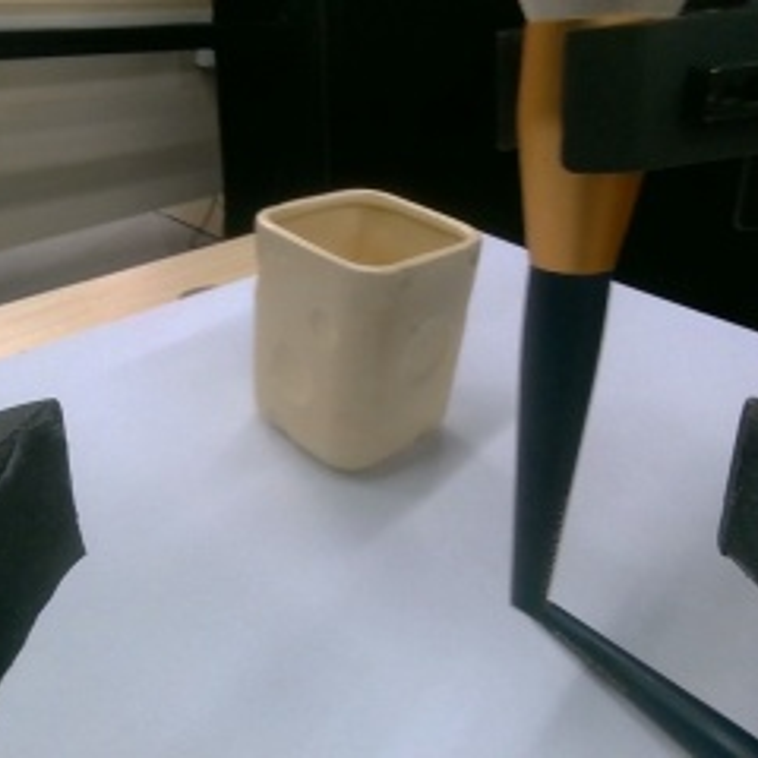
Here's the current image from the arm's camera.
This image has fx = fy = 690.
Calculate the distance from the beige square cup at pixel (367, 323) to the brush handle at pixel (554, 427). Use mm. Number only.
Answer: 130
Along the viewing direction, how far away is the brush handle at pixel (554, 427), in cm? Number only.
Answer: 15.9
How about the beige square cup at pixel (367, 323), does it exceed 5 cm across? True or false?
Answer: True
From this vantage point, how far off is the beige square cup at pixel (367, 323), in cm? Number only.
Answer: 27.8
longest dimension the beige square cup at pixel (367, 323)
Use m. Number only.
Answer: 0.138
